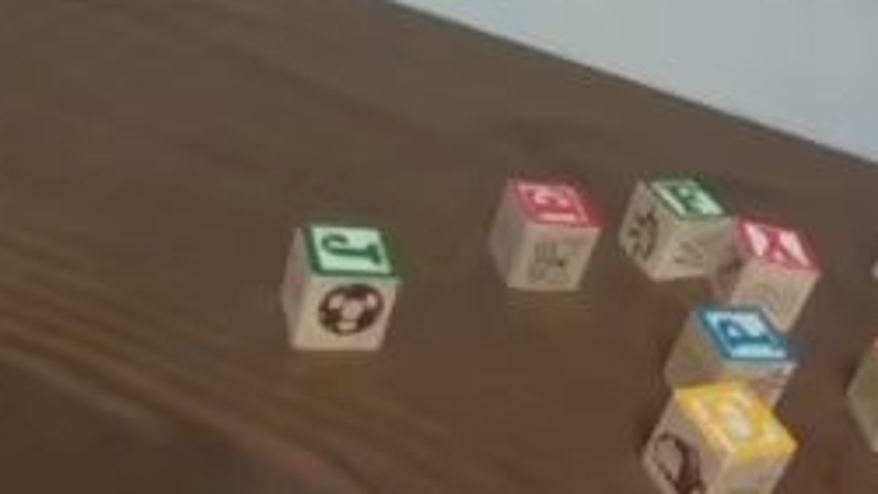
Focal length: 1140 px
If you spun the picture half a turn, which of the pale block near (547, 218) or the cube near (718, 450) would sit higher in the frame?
the cube
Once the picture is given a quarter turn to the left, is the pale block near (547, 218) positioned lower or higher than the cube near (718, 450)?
lower
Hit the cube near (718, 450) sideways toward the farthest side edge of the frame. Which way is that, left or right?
left
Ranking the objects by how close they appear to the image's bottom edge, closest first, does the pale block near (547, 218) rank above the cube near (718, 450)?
no
